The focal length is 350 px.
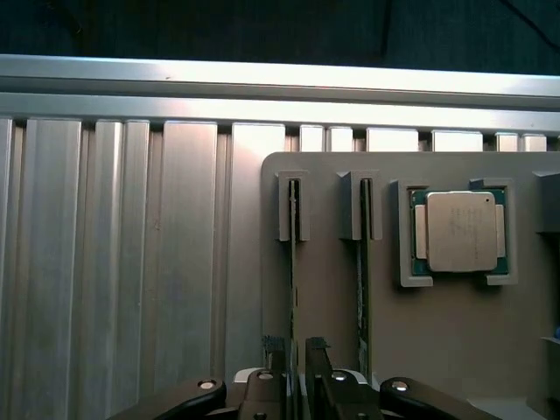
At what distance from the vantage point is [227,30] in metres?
1.06

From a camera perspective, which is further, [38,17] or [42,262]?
[38,17]

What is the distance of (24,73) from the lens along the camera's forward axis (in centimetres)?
19.9

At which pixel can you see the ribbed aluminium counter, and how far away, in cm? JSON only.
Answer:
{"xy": [132, 263], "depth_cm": 19.7}

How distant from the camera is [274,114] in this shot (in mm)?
204

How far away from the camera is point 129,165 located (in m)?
0.20

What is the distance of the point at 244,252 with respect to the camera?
0.20 m

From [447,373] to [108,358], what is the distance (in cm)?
19.2

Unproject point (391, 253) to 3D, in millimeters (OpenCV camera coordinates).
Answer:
(63, 22, 194)

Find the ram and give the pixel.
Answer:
[295, 263]

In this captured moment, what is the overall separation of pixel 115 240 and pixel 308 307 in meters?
0.12

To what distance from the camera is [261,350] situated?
0.20 metres

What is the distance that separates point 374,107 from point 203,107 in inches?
4.02

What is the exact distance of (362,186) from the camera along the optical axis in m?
0.17

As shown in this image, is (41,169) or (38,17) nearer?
(41,169)

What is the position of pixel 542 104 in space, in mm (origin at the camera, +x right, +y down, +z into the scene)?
(164, -68, 212)

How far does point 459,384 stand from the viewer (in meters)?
0.19

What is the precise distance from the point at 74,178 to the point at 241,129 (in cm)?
10.1

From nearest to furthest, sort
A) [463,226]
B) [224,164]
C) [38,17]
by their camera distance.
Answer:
1. [463,226]
2. [224,164]
3. [38,17]

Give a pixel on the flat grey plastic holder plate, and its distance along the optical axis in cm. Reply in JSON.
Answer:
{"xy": [332, 306], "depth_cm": 19.2}
